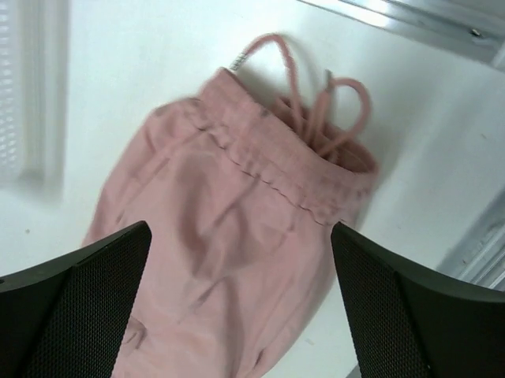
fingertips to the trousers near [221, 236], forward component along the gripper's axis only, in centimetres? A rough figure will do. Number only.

7

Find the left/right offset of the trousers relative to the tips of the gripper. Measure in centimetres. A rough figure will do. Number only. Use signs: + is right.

-2

